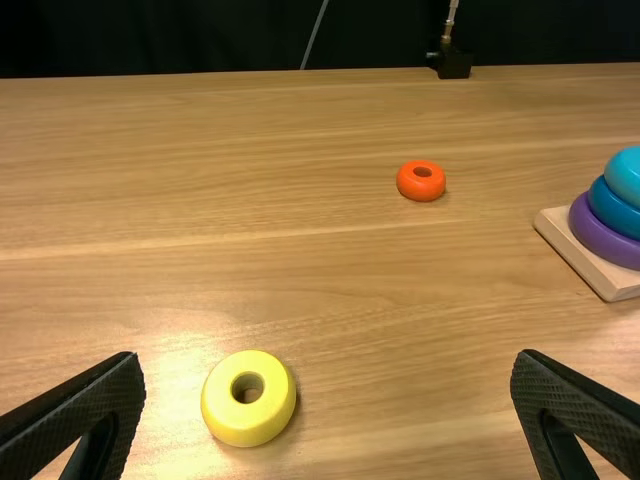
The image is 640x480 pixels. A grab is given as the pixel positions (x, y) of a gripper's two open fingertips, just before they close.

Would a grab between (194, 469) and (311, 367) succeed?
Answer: Yes

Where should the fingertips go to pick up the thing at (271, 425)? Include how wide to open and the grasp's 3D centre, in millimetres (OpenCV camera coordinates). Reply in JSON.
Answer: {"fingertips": [[183, 427], [313, 384]], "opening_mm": 69, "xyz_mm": [-38, 88, 205]}

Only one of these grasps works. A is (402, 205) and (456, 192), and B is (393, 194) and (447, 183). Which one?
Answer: B

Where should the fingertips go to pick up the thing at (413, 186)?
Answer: [[384, 179], [454, 193]]

